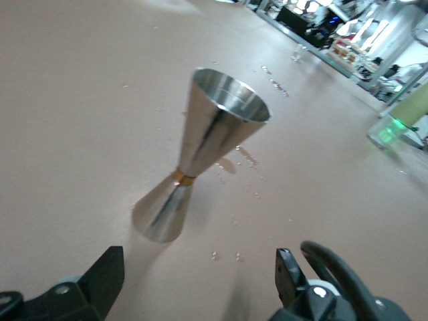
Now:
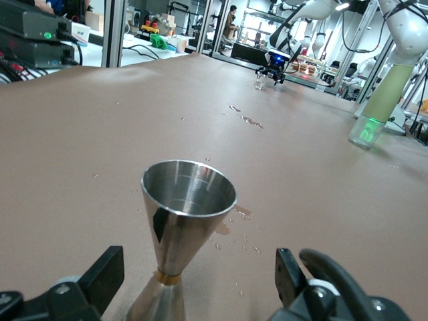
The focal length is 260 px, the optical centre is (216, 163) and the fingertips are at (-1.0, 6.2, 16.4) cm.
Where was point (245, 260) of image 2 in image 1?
[244, 199]
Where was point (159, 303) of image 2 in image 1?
[169, 199]
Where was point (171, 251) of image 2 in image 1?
[197, 148]
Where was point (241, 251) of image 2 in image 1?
[242, 191]
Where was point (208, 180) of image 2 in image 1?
[245, 101]
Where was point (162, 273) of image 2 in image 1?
[179, 172]
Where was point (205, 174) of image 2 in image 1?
[245, 94]
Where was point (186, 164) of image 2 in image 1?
[231, 81]
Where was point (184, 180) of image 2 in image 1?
[224, 95]
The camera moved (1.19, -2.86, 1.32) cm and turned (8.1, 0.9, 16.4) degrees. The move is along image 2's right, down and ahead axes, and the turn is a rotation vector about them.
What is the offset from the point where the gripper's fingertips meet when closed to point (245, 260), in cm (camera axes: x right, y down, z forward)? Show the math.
In image 1: (244, 199)
Lens distortion: small
With the camera's turn undone = (244, 199) rotated by (-8.1, -0.9, -16.4) degrees = (255, 228)
Parallax in y = 228 - 260 = -32 px
Pixels from centre = 228 - 163 = 65 px
Depth = (focal length * move down - pixels from centre * move ahead) / parallax = (260 * (-2.86) - 65 * 1.32) / (-32) = (-743.6 - 85.8) / (-32) = -829.4 / (-32) = 25.9 cm
Right of the camera = (x - centre x) * depth / focal length = (245 - 216) * 25.9 / 260 = 2.9 cm
Down from the camera = (y - centre y) * depth / focal length = (260 - 163) * 25.9 / 260 = 9.7 cm
From the fingertips = (right, down, depth) - fingertips = (2.9, 9.7, 25.9) - (-1.0, 6.2, 16.4) = (3.9, 3.5, 9.5) cm
Between the fingers? no
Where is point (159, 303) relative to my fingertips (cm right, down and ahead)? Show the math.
In image 1: (169, 199)
Lens distortion: small
With the camera's turn undone = (169, 199) rotated by (-8.1, -0.9, -16.4) degrees = (181, 250)
Parallax in y = 250 - 303 = -53 px
Pixels from centre = 250 - 163 = 87 px
Depth = (focal length * move down - pixels from centre * move ahead) / parallax = (260 * (-2.86) - 87 * 1.32) / (-53) = (-743.6 - 114.84) / (-53) = -858.44 / (-53) = 16.2 cm
Right of the camera = (x - centre x) * depth / focal length = (159 - 216) * 16.2 / 260 = -3.6 cm
Down from the camera = (y - centre y) * depth / focal length = (303 - 163) * 16.2 / 260 = 8.7 cm
From the fingertips = (right, down, depth) - fingertips = (-3.6, 8.7, 16.2) - (-1.0, 6.2, 16.4) = (-2.6, 2.5, -0.2) cm
Between the fingers? no
